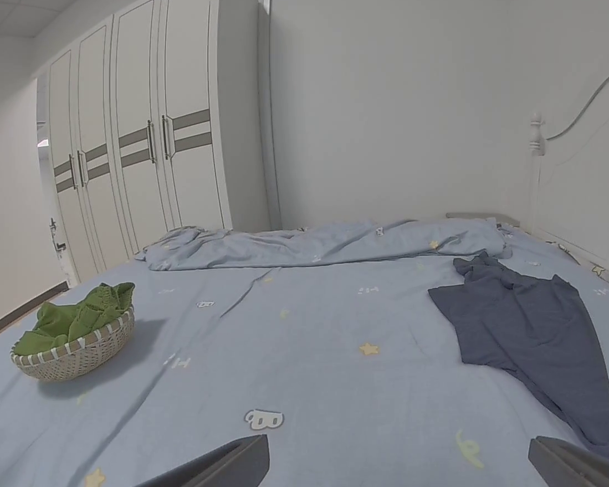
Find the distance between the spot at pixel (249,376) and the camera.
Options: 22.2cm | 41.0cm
41.0cm
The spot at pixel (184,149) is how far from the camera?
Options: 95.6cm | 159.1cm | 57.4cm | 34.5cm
159.1cm
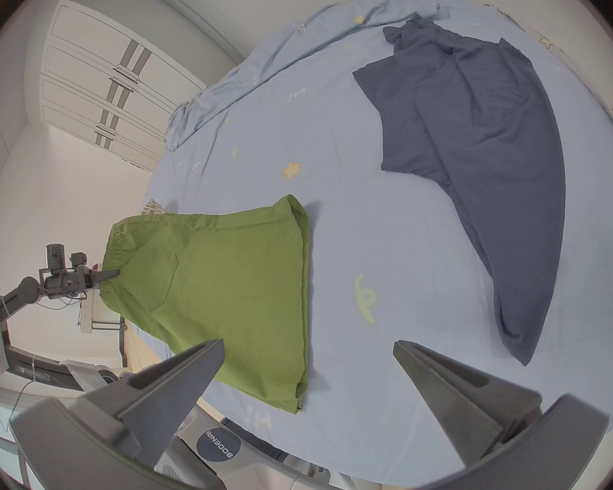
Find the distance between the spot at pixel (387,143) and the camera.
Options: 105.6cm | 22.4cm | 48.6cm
22.4cm
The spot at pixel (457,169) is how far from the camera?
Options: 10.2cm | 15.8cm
15.8cm
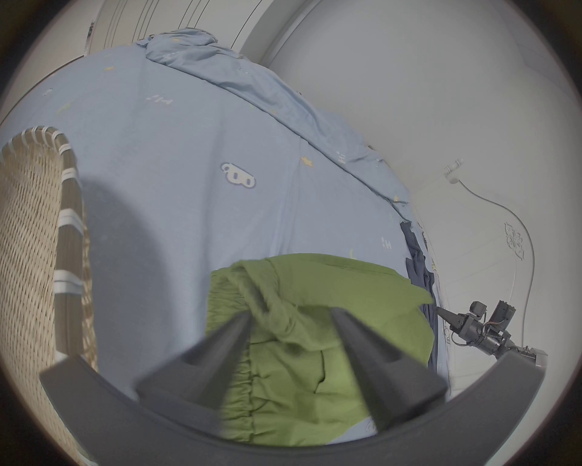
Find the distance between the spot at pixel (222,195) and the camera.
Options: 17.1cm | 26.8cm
17.1cm
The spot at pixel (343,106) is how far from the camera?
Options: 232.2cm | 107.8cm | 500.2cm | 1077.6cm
107.8cm
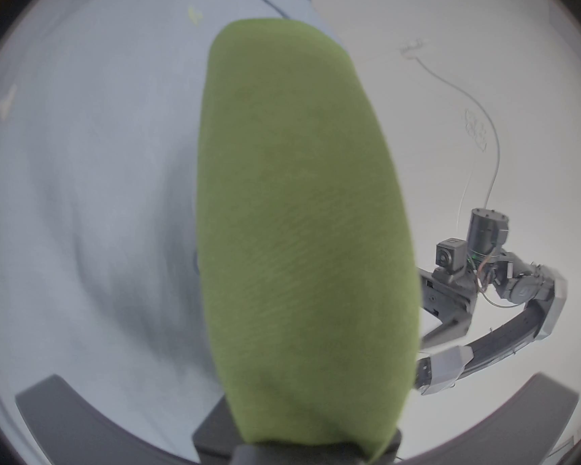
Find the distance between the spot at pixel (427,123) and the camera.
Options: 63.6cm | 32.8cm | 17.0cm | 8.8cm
63.6cm
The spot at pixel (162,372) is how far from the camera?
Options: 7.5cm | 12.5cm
7.5cm
